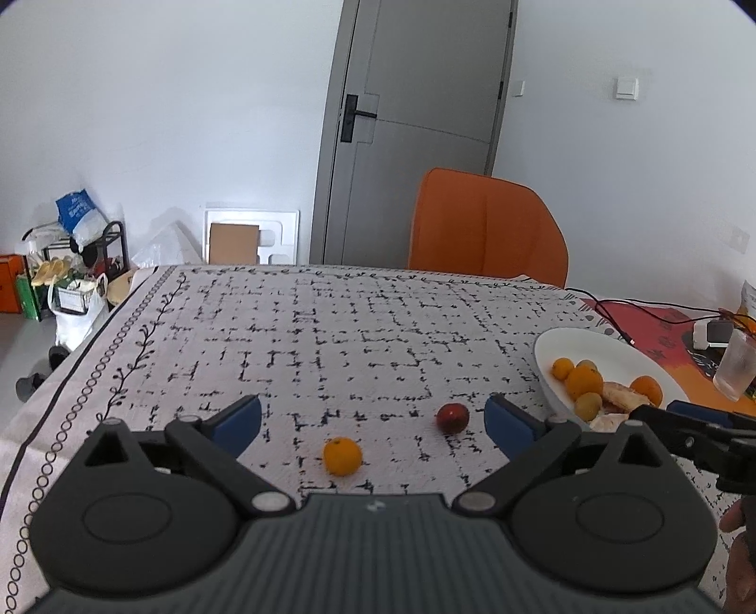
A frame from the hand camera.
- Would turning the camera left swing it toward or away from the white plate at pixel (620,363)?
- Away from.
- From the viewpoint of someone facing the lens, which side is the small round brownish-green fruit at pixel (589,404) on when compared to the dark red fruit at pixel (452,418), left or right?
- Left.
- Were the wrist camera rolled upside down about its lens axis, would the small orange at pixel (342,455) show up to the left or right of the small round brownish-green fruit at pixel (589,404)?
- Right.
